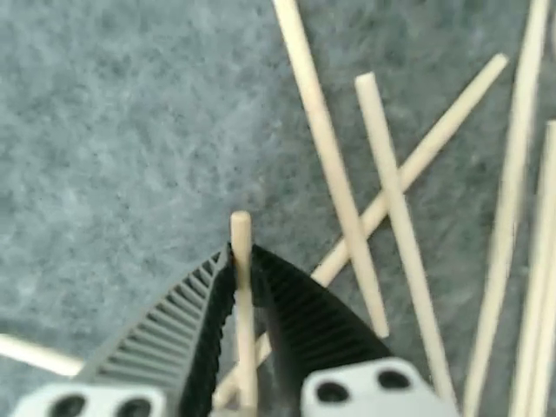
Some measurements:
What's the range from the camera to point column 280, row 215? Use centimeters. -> 12.6 centimeters
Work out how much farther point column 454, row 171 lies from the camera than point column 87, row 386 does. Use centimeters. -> 5.6 centimeters
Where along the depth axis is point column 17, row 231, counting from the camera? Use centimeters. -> 11.9 centimeters
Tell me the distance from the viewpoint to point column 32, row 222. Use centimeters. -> 11.8 centimeters
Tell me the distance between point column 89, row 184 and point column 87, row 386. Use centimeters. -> 6.3 centimeters
